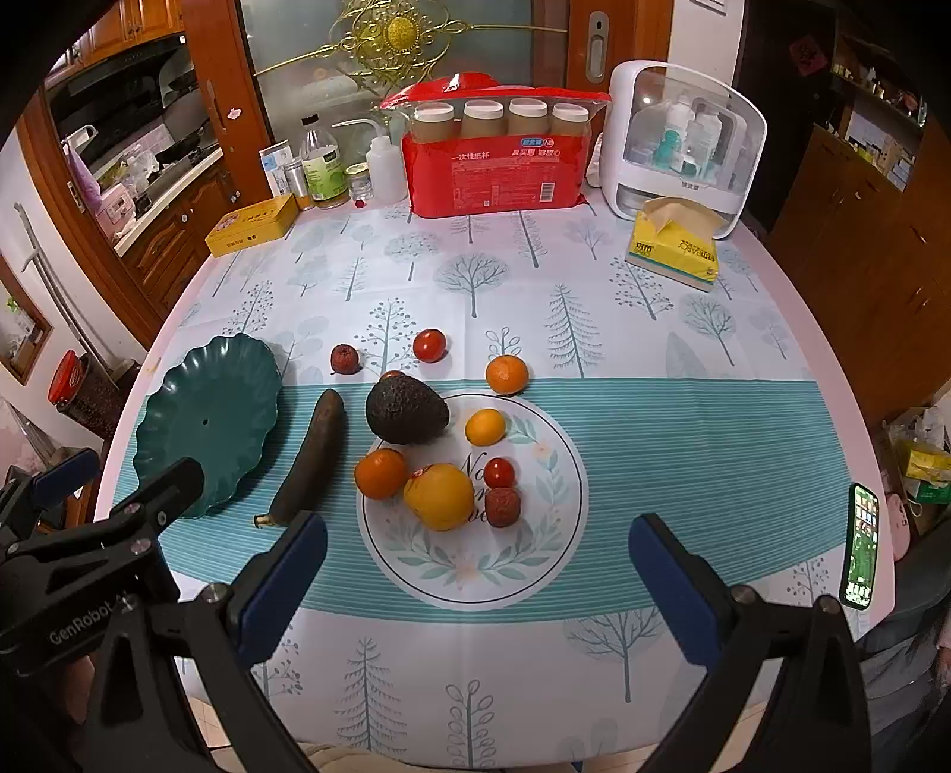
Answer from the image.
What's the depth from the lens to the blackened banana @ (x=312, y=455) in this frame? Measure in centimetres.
29.1 centimetres
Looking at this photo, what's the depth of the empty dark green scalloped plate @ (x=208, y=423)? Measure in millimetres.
336 millimetres
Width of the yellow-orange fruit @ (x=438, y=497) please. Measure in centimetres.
4.8 centimetres
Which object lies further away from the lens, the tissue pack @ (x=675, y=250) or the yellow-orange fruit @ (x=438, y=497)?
The tissue pack
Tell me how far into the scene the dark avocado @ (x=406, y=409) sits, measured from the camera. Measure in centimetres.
29.0 centimetres
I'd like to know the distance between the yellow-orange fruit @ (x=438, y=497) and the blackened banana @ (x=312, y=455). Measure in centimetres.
12.2 centimetres
